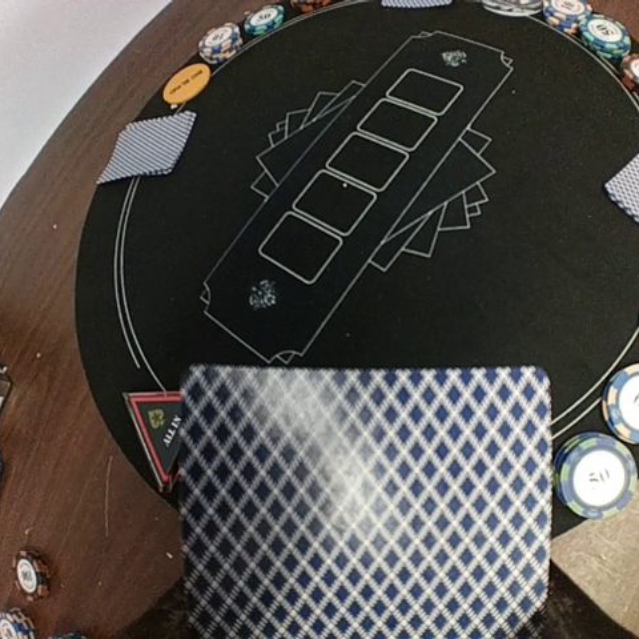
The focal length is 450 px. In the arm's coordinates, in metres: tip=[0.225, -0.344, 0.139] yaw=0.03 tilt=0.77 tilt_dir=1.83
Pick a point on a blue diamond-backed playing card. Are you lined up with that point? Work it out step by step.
Blue diamond-backed playing card: at (368, 505)
Where the gripper would land if lowered straight down: (374, 565)
Offset right in the image: about 0.005 m
Offset up in the image: about 0.016 m
Image right, in the arm's axes = (cos(yaw), sin(yaw)) = (cos(0.03), sin(0.03)) = (1.000, 0.030)
Image up, in the arm's axes = (-sin(yaw), cos(yaw)) = (-0.030, 1.000)
Move = offset right * image right + offset up * image up = 0.005 * (1.000, 0.030) + 0.016 * (-0.030, 1.000) = (0.005, 0.016) m
Target = tip + move = (0.225, -0.344) + (0.005, 0.016) = (0.230, -0.328) m
Distance to move = sqrt(0.005^2 + 0.016^2) = 0.017 m
Lined up (within 0.02 m)? 0.017 < 0.02, so yes
